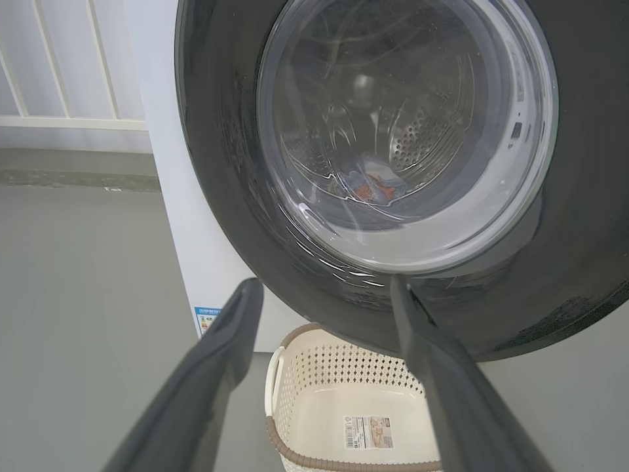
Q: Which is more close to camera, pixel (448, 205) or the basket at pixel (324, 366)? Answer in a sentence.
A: Looking at pixel (448, 205) and the basket at pixel (324, 366), the camera sits closer to pixel (448, 205).
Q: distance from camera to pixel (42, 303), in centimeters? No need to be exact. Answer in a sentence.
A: Pixel (42, 303) sits 74 centimeters from the camera.
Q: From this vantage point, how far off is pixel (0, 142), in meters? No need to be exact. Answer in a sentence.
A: The distance from the camera to pixel (0, 142) is 1.22 meters.
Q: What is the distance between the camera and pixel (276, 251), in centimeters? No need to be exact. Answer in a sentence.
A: Looking through the camera, pixel (276, 251) is about 45 centimeters away.
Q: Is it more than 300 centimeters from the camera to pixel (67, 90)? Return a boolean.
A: false
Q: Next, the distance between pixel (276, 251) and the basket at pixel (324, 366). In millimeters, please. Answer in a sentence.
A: Measured in 3D, the distance from pixel (276, 251) to the basket at pixel (324, 366) is 254 millimeters.
